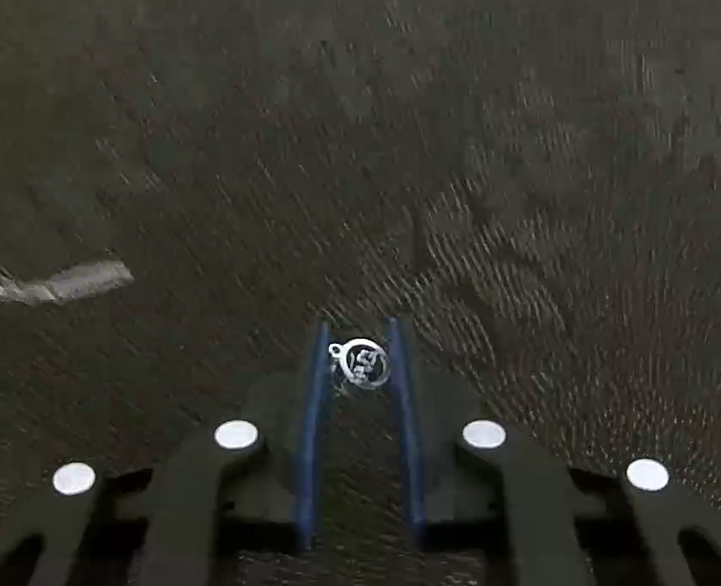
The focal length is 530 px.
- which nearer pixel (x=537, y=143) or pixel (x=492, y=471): Pixel (x=492, y=471).
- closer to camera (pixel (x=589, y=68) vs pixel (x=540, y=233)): Pixel (x=540, y=233).
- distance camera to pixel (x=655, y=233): 0.180m.
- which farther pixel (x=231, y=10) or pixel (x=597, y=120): Pixel (x=231, y=10).
